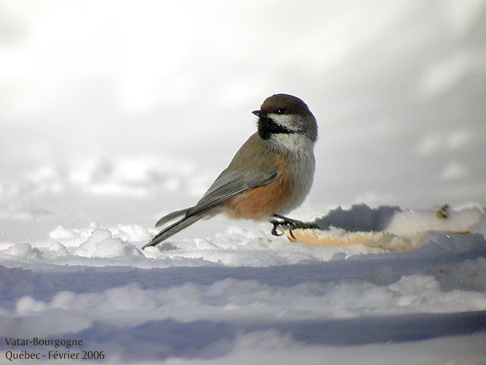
Judging from the image, the small bird located at (261, 171) is about 12.5 cm long.
A gripper closing on the small bird located at (261, 171) needs an opening of about 6.3 cm.
From where the picture was taken, the small bird located at (261, 171) is about 38.0 cm away.
